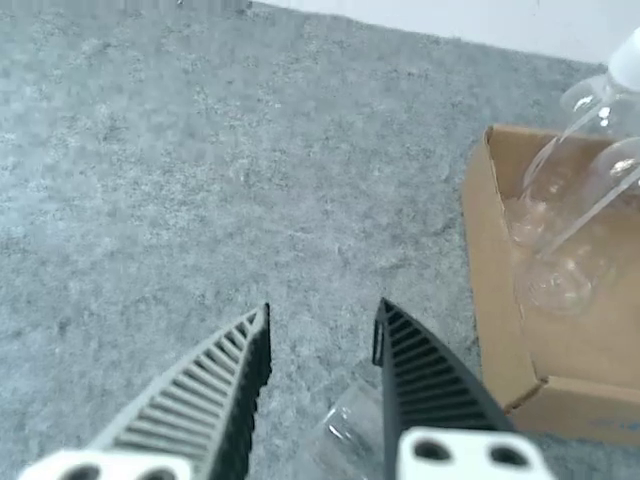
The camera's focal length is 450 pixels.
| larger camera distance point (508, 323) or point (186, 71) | point (186, 71) |
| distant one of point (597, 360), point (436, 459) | point (597, 360) |
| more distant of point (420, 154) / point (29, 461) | point (420, 154) |
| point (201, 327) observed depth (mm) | 236 |
